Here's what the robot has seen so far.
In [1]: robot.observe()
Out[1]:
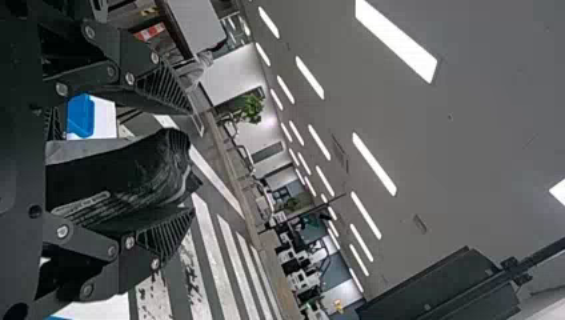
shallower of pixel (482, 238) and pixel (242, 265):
pixel (482, 238)
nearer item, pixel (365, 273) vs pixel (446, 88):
pixel (446, 88)
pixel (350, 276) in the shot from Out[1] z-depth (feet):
28.6
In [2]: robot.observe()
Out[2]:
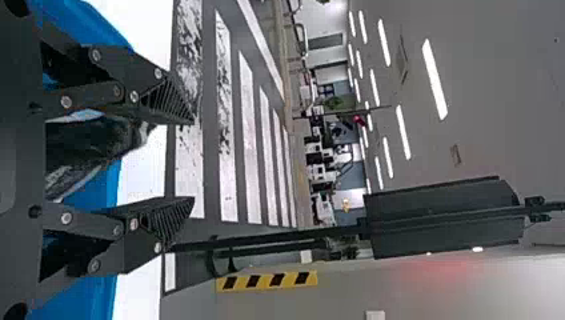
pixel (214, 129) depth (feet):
8.8
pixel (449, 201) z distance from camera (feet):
4.7
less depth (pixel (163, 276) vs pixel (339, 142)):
pixel (163, 276)
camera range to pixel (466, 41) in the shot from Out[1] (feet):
6.9
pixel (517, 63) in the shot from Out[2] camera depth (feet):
8.3
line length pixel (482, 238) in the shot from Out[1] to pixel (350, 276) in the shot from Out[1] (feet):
21.1
